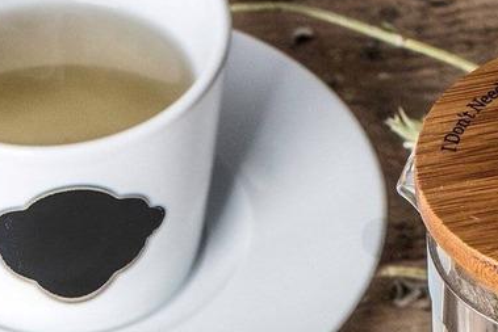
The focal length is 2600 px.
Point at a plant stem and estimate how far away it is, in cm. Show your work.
Location: (358, 26)
Opposite edges: (231, 5), (473, 63)
Apparent size = sqrt((473 - 231)^2 + (63 - 5)^2) = 249 px
True size ≈ 7.9 cm
Distance = focal length * true size / apparent size = 2600 * 7.9 / 249 = 82.5 cm
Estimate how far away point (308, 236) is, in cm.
76.4
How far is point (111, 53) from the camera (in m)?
0.769
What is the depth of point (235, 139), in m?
0.802
